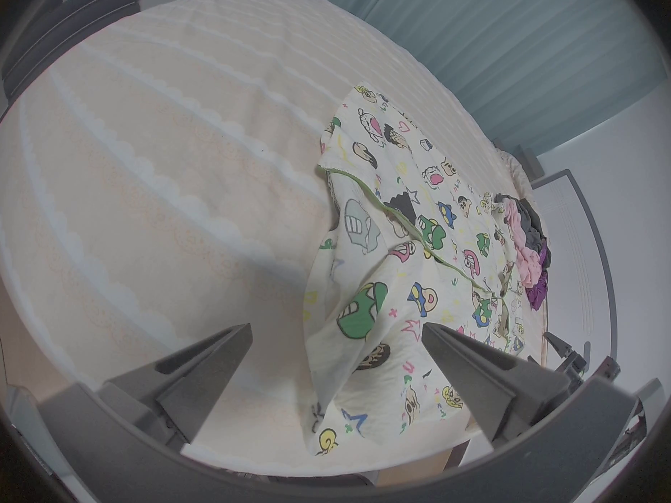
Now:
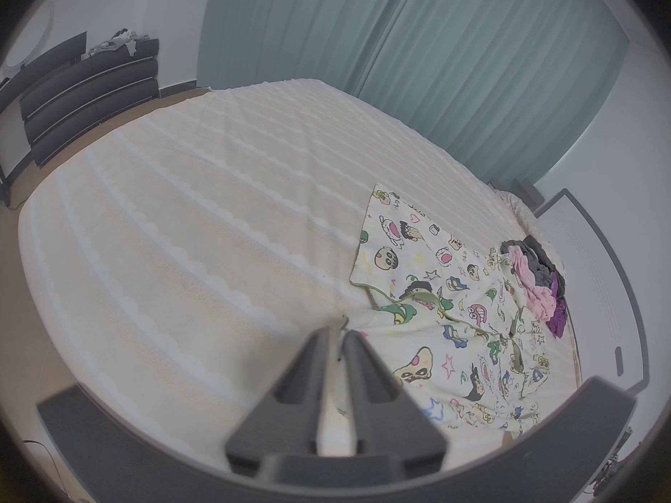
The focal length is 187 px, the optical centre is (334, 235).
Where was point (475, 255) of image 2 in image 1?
[469, 189]
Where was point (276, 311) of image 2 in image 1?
[183, 182]
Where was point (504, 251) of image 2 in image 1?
[498, 200]
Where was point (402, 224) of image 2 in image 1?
[387, 127]
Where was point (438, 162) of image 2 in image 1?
[442, 98]
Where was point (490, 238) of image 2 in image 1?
[486, 184]
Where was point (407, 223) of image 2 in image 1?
[393, 128]
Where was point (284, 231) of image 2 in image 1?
[224, 98]
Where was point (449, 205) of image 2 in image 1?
[447, 135]
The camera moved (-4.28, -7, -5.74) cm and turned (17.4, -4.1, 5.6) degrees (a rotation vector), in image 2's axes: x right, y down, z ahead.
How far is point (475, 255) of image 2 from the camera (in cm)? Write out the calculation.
Match in image 1: (469, 189)
Lens distortion: too large to triangulate
Estimated depth ≈ 39.0 cm
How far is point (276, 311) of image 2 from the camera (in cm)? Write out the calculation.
Match in image 1: (183, 182)
Lens distortion: too large to triangulate
Estimated depth ≈ 17.9 cm
